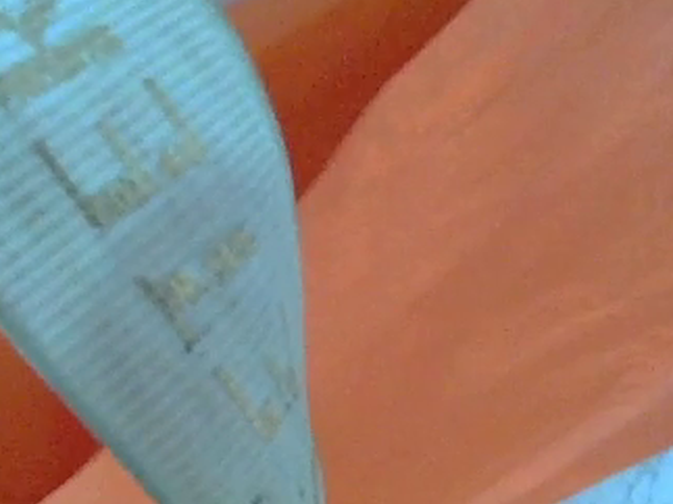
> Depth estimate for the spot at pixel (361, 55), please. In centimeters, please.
16.4 cm
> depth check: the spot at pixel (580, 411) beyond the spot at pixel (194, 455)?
Yes
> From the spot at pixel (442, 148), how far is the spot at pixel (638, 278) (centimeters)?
8.6 cm
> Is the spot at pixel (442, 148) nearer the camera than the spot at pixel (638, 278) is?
Yes
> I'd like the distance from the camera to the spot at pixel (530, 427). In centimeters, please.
23.7 cm
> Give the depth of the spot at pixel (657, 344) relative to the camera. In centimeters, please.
24.8 cm
